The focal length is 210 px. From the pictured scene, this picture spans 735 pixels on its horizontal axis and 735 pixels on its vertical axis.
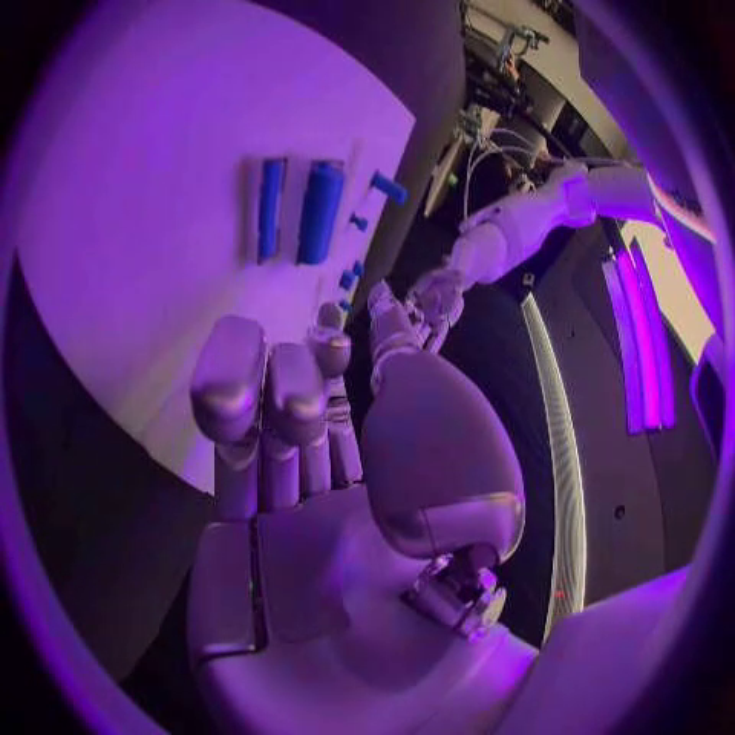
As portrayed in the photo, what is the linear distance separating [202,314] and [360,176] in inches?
7.39

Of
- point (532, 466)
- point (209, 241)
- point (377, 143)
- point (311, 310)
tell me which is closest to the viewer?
point (209, 241)

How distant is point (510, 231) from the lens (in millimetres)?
294

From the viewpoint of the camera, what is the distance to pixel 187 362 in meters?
0.106

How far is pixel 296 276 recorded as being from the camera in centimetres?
18.8

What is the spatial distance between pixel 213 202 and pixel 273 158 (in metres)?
0.042

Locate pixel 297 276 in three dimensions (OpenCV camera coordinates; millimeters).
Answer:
(-64, -72, 190)

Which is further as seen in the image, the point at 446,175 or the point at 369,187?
the point at 446,175

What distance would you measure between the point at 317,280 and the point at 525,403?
198.7cm

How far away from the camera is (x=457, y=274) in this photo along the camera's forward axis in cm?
33.5

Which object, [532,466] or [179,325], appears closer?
[179,325]

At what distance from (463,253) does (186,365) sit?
0.401 metres

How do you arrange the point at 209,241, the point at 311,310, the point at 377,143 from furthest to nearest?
the point at 311,310
the point at 377,143
the point at 209,241

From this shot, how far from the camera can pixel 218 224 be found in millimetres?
84

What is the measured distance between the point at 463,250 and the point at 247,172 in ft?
1.153

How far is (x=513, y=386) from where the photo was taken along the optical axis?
1519 millimetres

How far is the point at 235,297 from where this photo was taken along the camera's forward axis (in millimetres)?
125

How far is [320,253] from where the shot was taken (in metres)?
0.151

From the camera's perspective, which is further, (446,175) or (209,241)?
(446,175)

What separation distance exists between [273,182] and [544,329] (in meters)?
3.024

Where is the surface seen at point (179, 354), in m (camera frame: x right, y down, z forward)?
(-0.113, -0.007, 0.098)

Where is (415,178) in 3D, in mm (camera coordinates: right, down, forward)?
(123, -351, 392)

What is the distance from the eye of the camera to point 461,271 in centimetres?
33.0
